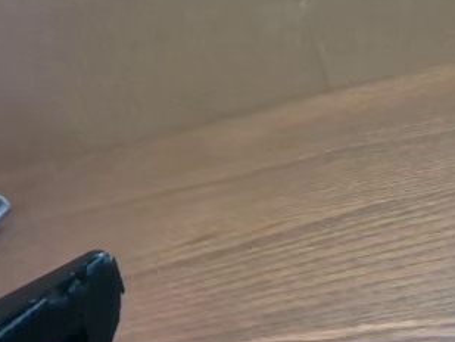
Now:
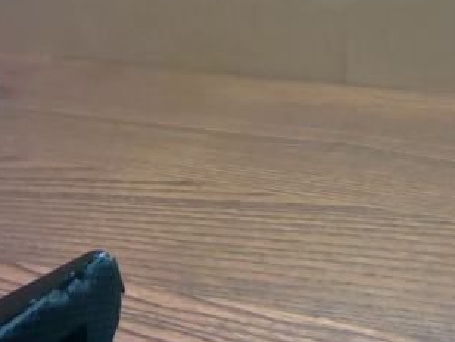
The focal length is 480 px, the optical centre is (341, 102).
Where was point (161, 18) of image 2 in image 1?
[141, 90]
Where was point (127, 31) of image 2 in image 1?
[115, 113]
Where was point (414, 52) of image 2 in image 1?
[386, 38]
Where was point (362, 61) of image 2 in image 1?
[341, 64]
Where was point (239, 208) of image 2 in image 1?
[259, 245]
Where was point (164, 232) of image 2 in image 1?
[194, 291]
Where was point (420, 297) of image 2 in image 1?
[450, 273]
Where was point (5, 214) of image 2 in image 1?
hidden
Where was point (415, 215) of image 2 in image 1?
[428, 195]
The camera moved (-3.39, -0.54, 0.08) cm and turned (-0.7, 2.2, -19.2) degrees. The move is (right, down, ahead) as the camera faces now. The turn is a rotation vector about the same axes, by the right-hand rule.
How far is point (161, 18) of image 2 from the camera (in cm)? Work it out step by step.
In image 1: (141, 90)
Lens distortion: small
Without the rotation = (141, 90) rotated by (0.7, -2.2, 19.2) degrees = (136, 15)
Parallax in x = 136 - 161 = -25 px
Pixels from centre = 136 - 341 = -205 px
Depth = (focal length × move right - pixels from centre × move ahead) / parallax = (480 × (-3.39) - (-205) × 0.08) / (-25) = (-1627.2 - (-16.4)) / (-25) = -1610.8 / (-25) = 64.4 cm
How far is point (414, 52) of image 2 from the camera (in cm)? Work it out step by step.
In image 1: (386, 38)
Lens distortion: small
Without the rotation = (386, 38) rotated by (0.7, -2.2, 19.2) degrees = (387, 48)
Parallax in x = 387 - 414 = -27 px
Pixels from centre = 387 - 341 = 46 px
Depth = (focal length × move right - pixels from centre × move ahead) / parallax = (480 × (-3.39) - 46 × 0.08) / (-27) = (-1627.2 - 3.68) / (-27) = -1630.88 / (-27) = 60.4 cm
